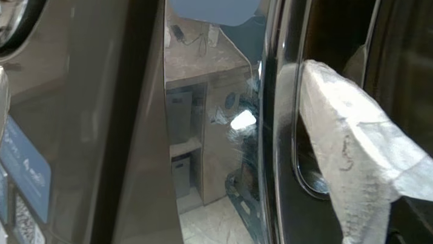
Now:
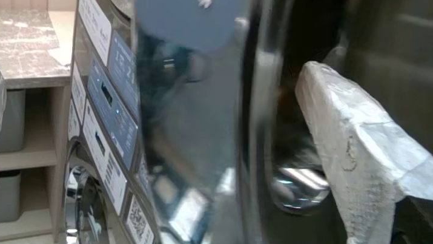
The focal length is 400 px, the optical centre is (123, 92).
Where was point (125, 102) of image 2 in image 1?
out of view
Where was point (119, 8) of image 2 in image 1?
out of view
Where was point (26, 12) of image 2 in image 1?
out of view
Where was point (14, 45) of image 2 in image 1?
out of view
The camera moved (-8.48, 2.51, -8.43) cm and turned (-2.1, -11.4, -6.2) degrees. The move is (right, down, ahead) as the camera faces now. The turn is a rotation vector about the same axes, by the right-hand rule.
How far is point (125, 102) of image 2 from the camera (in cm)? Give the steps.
Same point in image 1: out of view, so can't triangulate
Estimated depth: about 71.4 cm
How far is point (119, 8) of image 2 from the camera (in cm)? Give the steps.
Same point in image 1: out of view, so can't triangulate
Estimated depth: about 68.1 cm
